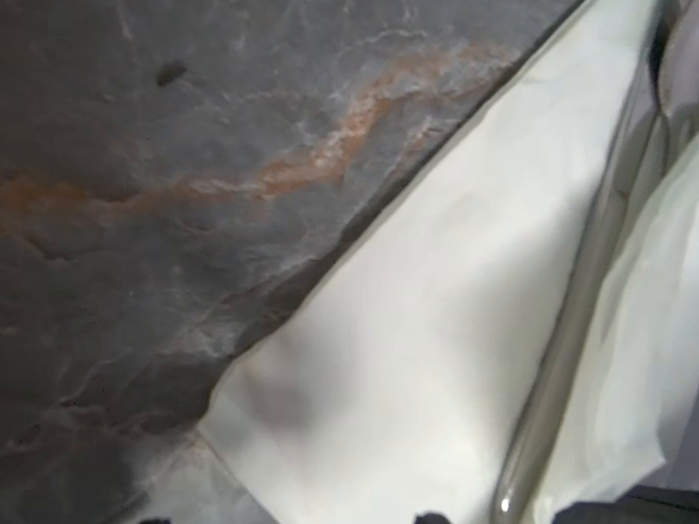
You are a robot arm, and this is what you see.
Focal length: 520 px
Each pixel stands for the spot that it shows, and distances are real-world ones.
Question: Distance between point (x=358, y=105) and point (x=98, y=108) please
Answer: Close to 5.0 cm.

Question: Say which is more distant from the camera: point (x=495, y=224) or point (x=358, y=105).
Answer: The farther one is point (x=495, y=224).

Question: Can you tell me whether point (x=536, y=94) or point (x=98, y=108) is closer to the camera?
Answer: The closer one is point (x=98, y=108).

